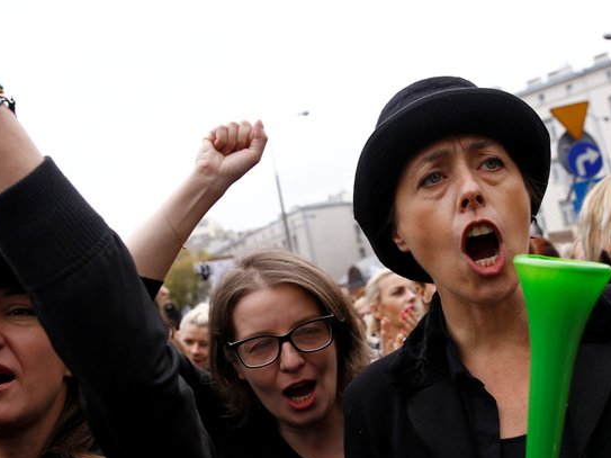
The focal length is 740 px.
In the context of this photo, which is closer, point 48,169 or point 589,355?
point 48,169

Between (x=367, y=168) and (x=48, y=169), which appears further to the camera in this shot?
(x=367, y=168)

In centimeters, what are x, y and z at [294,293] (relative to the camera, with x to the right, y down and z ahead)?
(-4, 23, 262)

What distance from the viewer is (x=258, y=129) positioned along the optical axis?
91.9 inches

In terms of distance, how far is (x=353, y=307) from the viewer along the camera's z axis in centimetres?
284

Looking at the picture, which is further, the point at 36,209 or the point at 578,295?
the point at 36,209

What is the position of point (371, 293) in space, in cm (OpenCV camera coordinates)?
(51, 49, 556)

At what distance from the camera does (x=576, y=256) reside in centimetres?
412

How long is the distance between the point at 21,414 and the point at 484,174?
1256 mm

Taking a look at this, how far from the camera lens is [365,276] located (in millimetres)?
10834

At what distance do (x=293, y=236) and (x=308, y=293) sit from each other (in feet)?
248

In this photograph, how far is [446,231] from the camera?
1749mm

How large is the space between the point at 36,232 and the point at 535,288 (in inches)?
32.8

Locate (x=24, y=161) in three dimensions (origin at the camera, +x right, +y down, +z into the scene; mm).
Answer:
(-488, -116, 1315)

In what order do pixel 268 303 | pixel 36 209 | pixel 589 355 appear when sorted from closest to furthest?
pixel 36 209 < pixel 589 355 < pixel 268 303

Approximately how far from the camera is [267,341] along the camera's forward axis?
101 inches

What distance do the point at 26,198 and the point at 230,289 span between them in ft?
4.89

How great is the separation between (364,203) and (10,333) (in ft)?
3.12

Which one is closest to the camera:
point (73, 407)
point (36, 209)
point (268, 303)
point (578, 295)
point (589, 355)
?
point (578, 295)

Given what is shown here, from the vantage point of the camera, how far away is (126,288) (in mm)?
1349

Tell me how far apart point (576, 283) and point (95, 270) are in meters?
0.80

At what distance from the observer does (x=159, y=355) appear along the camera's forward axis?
4.61 ft

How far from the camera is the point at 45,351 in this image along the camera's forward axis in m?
1.80
